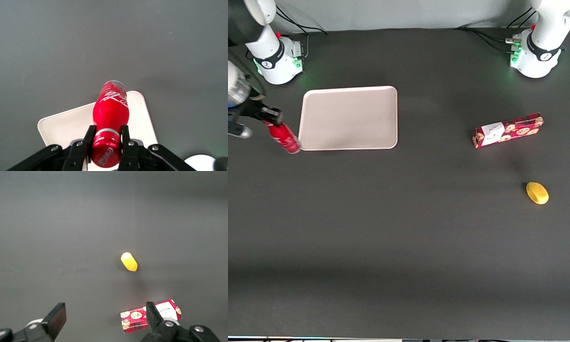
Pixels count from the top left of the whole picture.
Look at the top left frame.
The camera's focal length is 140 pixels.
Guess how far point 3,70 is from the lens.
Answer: Approximately 441 mm
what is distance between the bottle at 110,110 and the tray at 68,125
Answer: Approximately 371 mm
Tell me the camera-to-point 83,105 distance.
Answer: Approximately 464 mm
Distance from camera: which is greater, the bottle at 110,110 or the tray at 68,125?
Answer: The tray
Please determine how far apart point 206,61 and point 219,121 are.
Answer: Approximately 219 mm
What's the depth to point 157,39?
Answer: Approximately 409 mm
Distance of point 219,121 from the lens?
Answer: Approximately 469 mm
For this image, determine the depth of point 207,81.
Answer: Approximately 437 mm
